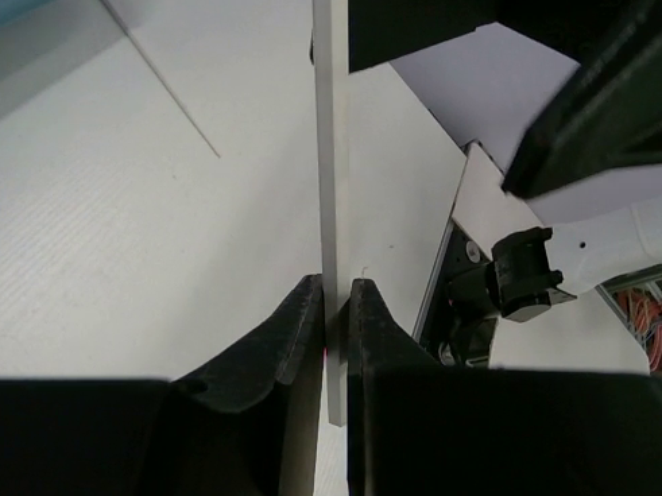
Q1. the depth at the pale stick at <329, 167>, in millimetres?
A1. Around 105 mm.

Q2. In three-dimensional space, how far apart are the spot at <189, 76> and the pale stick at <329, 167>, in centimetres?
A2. Around 41.6 cm.

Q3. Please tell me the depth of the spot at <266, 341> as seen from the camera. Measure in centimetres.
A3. Around 9.6 cm.

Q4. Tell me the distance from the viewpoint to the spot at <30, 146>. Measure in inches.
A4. Around 14.4 in.

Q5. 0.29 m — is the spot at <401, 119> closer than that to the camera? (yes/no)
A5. No.

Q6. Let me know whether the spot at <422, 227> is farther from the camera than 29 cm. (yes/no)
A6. Yes.

